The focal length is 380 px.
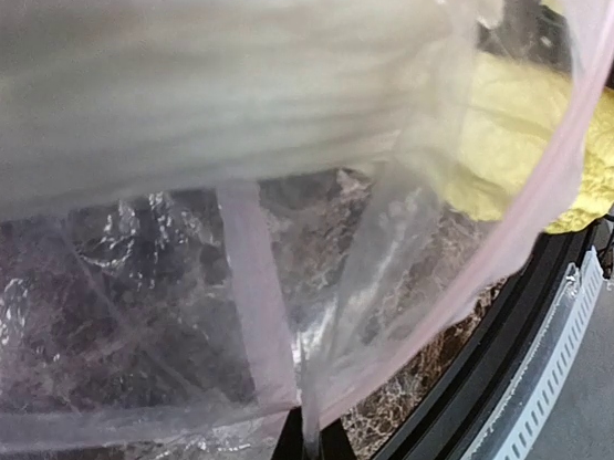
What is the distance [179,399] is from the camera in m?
0.14

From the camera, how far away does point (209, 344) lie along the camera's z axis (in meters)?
0.14

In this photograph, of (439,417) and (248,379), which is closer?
(248,379)

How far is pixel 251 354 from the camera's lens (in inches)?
5.84

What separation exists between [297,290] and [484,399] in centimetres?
16.2

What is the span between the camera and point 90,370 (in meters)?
0.12

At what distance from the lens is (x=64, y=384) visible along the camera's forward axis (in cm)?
11.6

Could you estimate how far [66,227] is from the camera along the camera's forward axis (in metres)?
0.12

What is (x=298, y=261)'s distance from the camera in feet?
0.51

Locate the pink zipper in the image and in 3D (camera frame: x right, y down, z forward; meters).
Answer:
(251, 284), at (-0.023, 0.022, 0.153)

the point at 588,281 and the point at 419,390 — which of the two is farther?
the point at 588,281

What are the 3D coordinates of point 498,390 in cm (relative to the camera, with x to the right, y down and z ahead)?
(13.1, 11.1, 22.2)

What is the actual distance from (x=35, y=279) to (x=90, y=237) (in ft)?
0.09

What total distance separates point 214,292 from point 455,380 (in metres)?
0.16

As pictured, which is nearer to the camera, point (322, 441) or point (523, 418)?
point (322, 441)

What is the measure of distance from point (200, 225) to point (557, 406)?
31.9cm

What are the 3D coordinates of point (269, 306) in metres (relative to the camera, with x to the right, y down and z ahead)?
(-0.015, 0.032, 0.153)

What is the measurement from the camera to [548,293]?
0.27m
